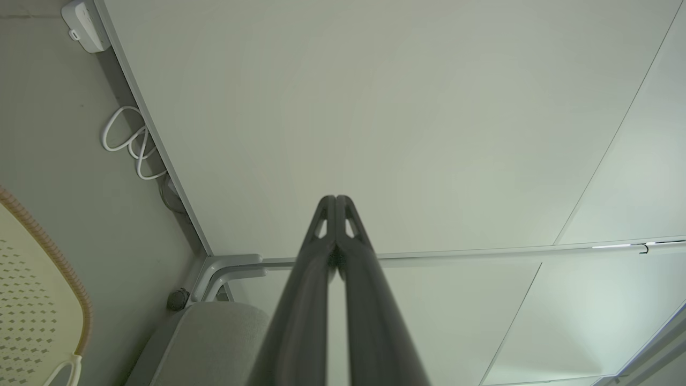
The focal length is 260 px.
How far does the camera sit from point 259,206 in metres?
0.773

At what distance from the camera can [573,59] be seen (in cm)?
55.9

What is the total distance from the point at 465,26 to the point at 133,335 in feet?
3.415

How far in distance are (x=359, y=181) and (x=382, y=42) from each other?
34.4 cm

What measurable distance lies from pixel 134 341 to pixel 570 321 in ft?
5.283

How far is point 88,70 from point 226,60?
0.994 feet

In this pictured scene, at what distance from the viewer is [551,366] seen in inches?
53.09

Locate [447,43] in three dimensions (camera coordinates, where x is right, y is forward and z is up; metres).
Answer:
(0.220, 0.540, 0.296)

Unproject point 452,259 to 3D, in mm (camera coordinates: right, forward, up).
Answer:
(377, 892, -255)

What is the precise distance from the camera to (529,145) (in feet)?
2.208

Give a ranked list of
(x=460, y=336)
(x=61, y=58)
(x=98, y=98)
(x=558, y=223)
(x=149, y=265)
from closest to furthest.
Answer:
1. (x=61, y=58)
2. (x=98, y=98)
3. (x=149, y=265)
4. (x=558, y=223)
5. (x=460, y=336)

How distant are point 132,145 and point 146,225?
0.710ft

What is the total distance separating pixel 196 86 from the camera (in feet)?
1.899

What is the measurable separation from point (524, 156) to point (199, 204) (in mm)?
919

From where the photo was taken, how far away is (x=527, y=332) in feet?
3.746

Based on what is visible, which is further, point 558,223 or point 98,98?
point 558,223

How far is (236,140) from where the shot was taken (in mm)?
654

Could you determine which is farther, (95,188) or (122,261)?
(122,261)

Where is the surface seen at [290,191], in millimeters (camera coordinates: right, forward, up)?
(-145, 744, -19)

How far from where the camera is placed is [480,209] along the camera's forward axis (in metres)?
0.789

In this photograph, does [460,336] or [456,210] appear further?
[460,336]

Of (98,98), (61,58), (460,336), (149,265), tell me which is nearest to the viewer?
(61,58)

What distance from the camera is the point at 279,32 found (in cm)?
52.4
